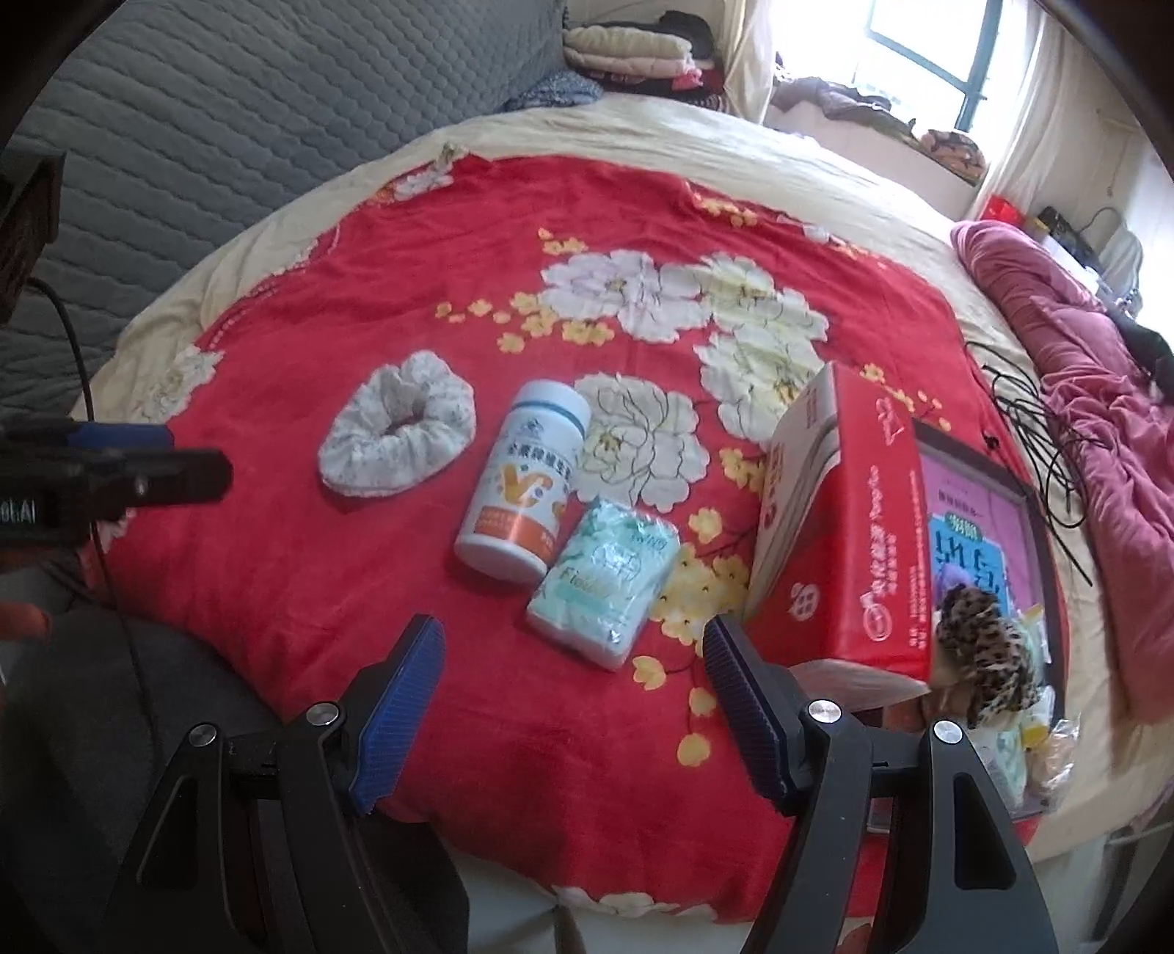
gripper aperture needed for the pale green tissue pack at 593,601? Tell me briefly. Maybe 51 mm.
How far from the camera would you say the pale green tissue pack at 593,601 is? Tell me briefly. About 210 mm.
